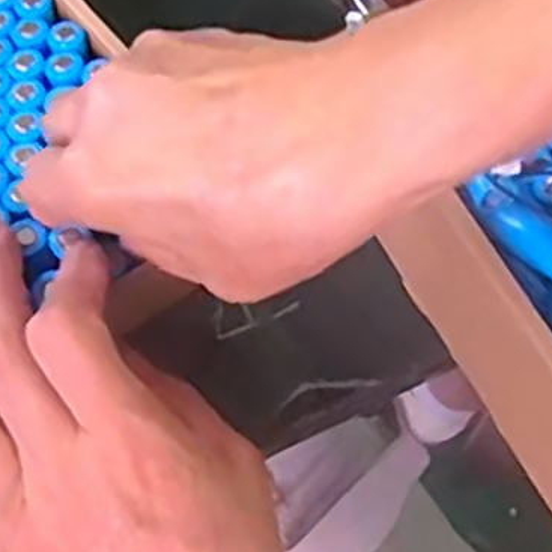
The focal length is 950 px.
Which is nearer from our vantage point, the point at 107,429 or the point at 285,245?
the point at 285,245

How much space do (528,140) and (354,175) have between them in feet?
0.125

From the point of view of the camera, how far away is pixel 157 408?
0.884 feet

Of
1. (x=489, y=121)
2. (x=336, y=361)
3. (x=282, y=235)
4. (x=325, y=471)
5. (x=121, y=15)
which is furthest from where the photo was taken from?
(x=325, y=471)

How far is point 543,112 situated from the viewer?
0.201 meters

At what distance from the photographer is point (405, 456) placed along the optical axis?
1.631ft

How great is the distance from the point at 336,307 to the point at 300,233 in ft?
0.419

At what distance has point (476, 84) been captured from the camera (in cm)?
20.1

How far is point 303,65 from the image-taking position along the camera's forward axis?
220 millimetres

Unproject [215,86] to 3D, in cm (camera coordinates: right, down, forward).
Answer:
(-1.4, -4.6, 22.7)

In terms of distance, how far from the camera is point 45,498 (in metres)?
0.265

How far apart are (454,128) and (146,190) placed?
0.073 m

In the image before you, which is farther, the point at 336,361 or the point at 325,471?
the point at 325,471

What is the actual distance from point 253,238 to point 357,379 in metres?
0.122

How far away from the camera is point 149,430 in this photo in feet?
0.865

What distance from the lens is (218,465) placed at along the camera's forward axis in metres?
0.281

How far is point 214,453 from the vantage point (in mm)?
284

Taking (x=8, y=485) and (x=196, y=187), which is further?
(x=8, y=485)

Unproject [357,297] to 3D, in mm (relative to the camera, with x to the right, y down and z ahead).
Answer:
(29, 7, 350)

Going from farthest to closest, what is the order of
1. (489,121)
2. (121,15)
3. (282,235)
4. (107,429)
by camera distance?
(121,15) → (107,429) → (282,235) → (489,121)

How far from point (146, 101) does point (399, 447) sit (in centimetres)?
31.4

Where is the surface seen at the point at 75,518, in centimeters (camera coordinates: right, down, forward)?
(-5.5, 6.6, 26.4)

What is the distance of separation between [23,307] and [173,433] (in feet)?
0.186
